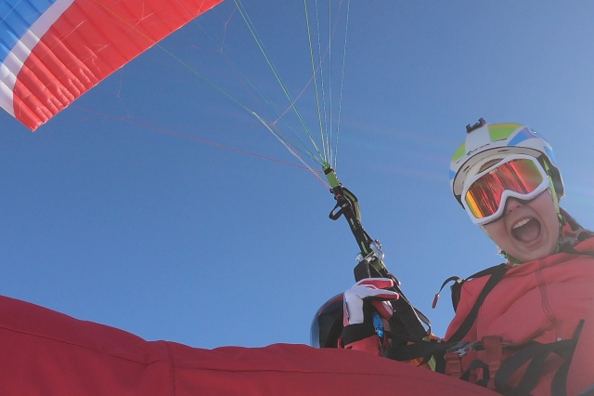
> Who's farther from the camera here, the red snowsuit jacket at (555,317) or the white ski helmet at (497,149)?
the white ski helmet
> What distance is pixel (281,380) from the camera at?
87.2 cm
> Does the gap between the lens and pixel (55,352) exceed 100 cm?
no
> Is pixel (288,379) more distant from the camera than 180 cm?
no
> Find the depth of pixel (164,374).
82.9 cm
